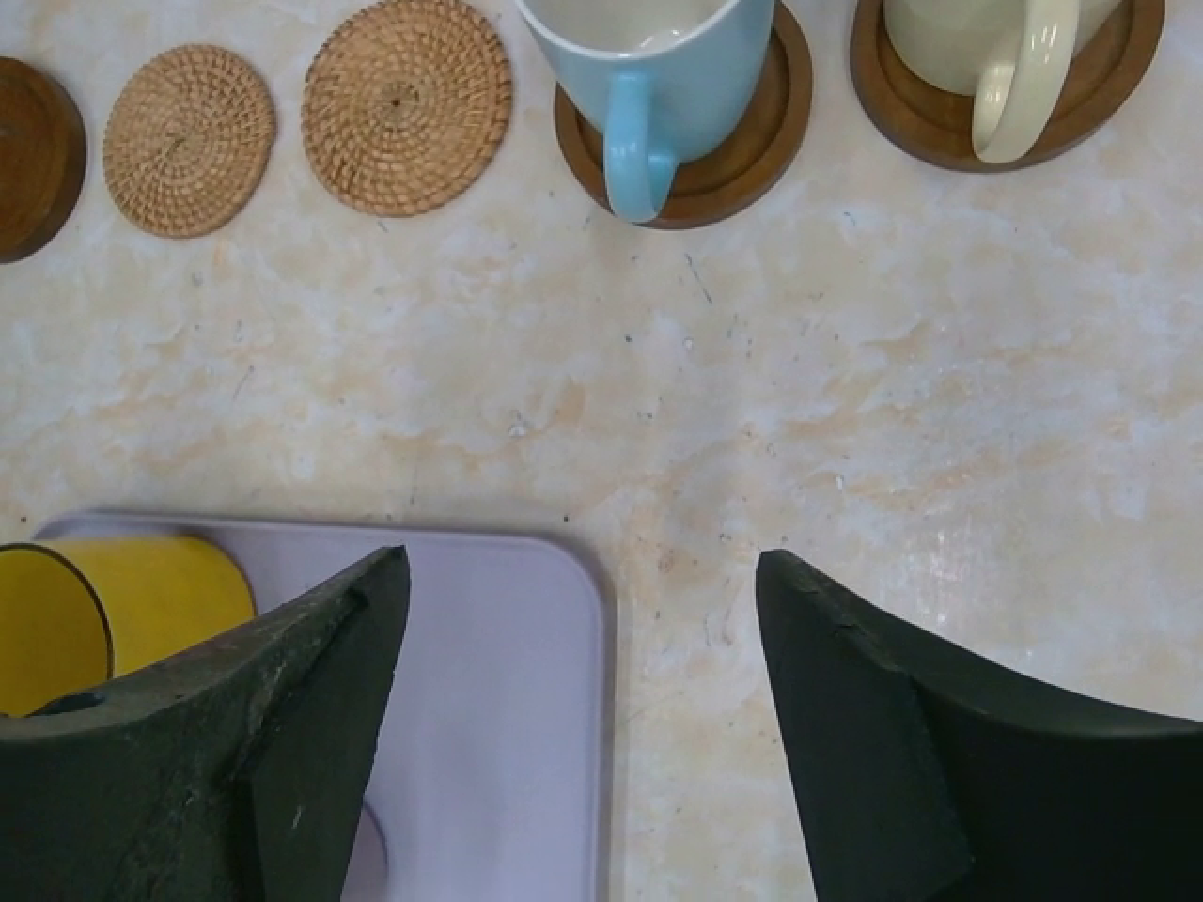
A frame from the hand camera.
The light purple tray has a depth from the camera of 0.322 m.
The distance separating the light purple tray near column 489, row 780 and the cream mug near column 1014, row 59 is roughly 0.347 m.
